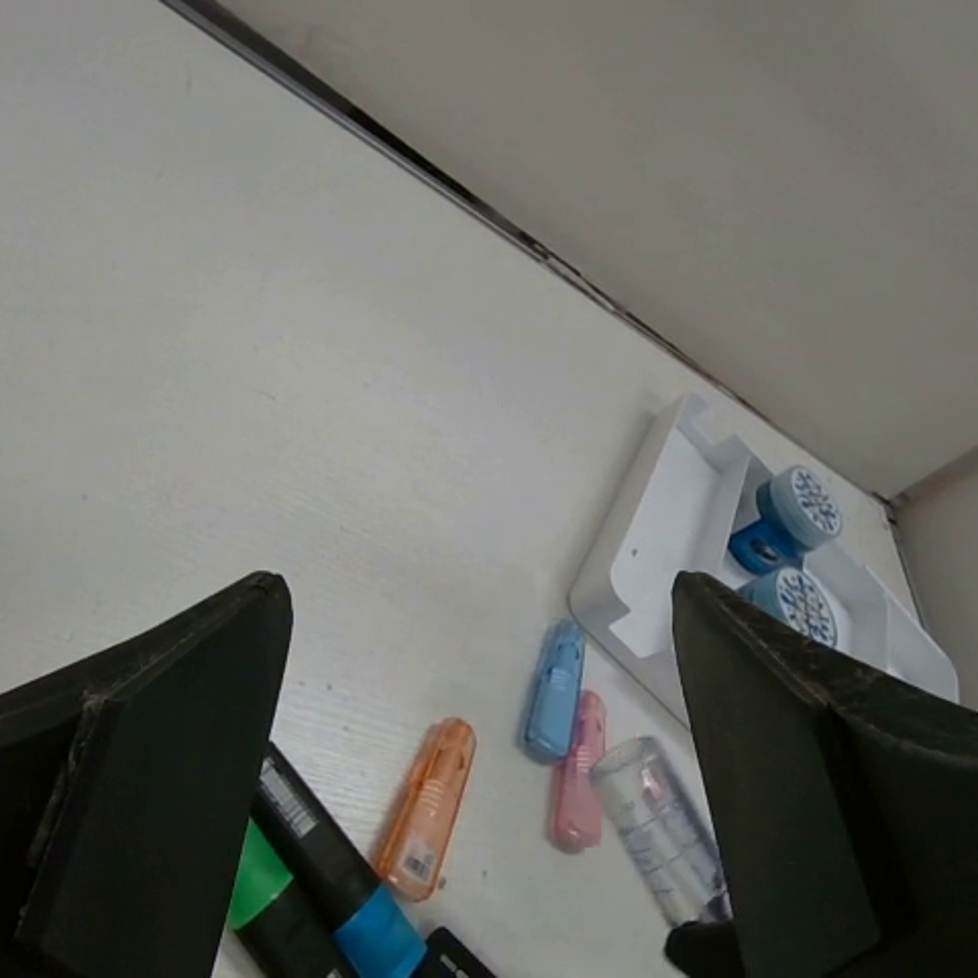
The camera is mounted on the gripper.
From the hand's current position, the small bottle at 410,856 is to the left.
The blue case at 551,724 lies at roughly 41.3 cm from the camera.
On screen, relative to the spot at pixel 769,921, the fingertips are higher.
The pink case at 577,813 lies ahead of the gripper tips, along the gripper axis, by 4.7 cm.
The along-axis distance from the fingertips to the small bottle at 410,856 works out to 1.1 cm.
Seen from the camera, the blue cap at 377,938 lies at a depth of 30.3 cm.
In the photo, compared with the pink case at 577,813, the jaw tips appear higher.
